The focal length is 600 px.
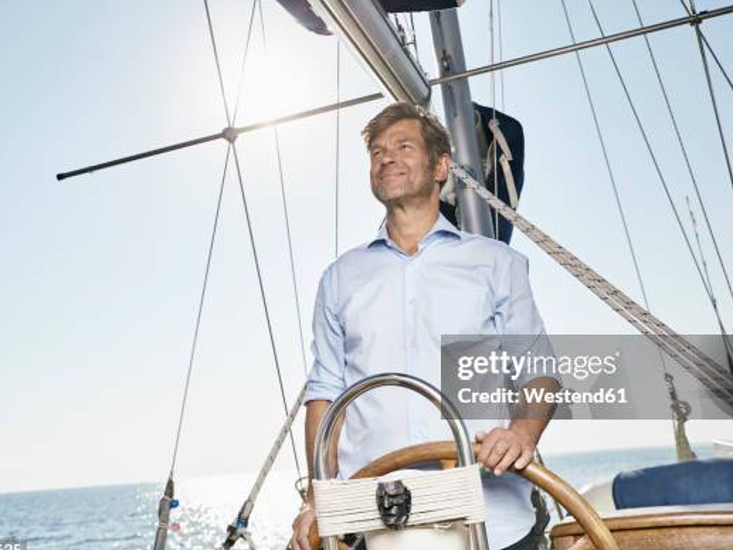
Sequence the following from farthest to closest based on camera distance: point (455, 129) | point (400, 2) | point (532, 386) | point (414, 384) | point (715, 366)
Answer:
point (455, 129), point (400, 2), point (715, 366), point (532, 386), point (414, 384)

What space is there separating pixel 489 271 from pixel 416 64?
165 centimetres

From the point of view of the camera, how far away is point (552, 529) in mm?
1443

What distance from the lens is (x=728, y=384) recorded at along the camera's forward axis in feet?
7.40

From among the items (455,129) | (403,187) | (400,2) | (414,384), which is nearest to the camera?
(414,384)

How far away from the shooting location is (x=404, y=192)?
1448 millimetres

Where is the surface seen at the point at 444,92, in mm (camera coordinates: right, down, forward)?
(548, -1280, 4219)

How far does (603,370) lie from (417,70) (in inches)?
62.5

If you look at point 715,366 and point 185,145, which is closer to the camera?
point 715,366

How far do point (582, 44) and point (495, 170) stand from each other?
1563mm

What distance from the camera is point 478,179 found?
13.6ft

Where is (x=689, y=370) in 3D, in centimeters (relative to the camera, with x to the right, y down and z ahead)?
(135, 40, 251)

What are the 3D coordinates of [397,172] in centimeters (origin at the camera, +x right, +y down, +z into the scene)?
(8, -25, 145)

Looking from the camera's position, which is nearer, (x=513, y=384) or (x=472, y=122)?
(x=513, y=384)

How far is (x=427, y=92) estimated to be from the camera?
115 inches

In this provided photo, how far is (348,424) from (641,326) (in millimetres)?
1878

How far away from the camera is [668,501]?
1.55m

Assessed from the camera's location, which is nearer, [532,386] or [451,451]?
[451,451]

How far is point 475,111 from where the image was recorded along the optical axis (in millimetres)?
4721

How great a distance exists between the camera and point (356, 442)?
51.0 inches

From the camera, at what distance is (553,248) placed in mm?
3306

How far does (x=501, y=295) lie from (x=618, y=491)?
0.73 m

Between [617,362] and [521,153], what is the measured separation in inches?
115
